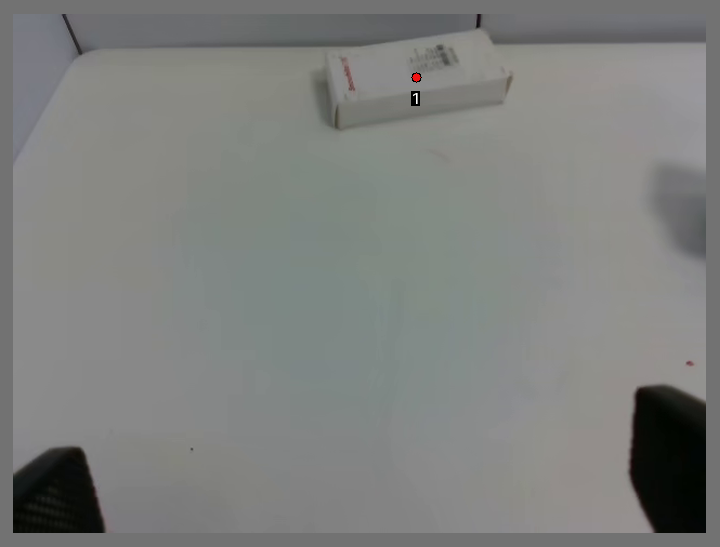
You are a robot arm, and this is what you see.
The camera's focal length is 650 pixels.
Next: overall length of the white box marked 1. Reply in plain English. Probably 15.7 centimeters.
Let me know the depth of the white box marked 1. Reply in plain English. Approximately 58.1 centimeters.
